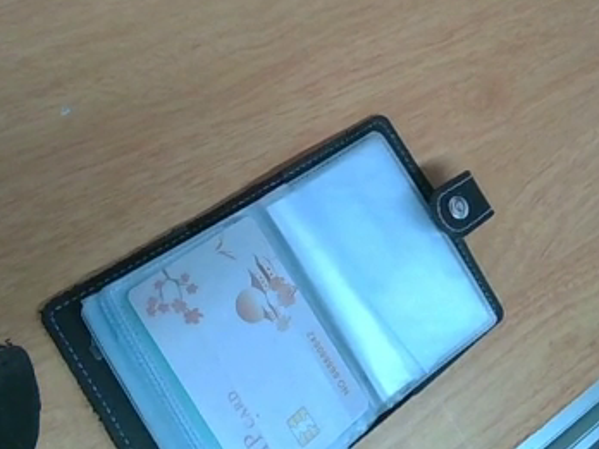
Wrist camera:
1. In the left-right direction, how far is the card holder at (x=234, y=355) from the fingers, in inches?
I'd say 1.6 inches left.
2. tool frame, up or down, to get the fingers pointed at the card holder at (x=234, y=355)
Move the gripper down.
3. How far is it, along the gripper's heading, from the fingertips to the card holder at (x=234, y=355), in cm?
10.7 centimetres in the pointing direction.
